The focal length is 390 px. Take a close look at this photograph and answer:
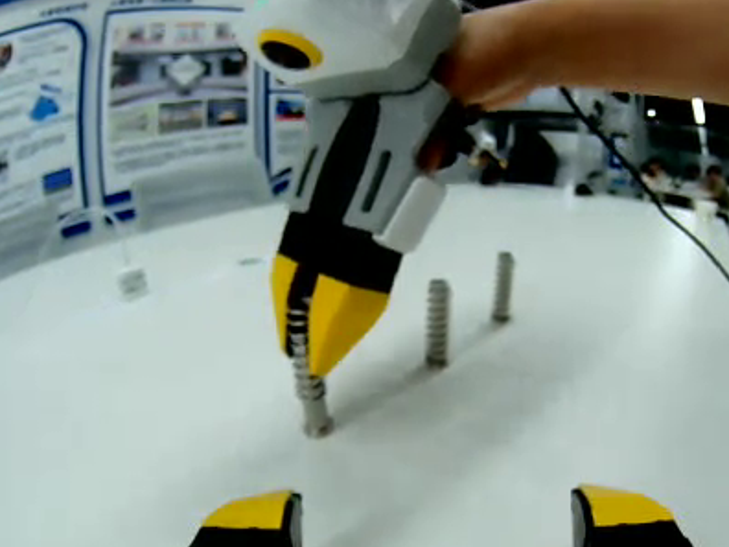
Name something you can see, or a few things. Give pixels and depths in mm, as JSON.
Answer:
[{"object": "spring", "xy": [313, 393], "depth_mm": 187}]

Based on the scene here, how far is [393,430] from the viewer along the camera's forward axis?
0.194 m

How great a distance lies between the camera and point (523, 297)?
35.8 centimetres

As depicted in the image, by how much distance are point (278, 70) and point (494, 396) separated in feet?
0.680

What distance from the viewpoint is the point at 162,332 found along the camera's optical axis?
32.7 centimetres

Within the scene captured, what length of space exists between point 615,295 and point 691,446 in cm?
24.2

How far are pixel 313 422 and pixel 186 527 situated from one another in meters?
0.087

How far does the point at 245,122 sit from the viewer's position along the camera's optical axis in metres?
2.143

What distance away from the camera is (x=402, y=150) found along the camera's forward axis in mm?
146

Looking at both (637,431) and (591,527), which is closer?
(591,527)

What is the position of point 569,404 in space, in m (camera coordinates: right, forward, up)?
(0.119, 0.197, -0.076)

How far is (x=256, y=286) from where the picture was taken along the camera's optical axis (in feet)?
1.409

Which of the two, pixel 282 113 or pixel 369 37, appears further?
pixel 282 113

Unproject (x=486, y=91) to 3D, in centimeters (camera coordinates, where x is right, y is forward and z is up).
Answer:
(5.3, 16.2, 8.7)

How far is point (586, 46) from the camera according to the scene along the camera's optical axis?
0.143 meters

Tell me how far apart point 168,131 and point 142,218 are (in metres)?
1.205

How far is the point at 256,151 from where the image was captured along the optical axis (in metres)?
2.242

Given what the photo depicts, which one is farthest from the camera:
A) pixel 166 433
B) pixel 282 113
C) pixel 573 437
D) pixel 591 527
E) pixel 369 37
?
pixel 282 113
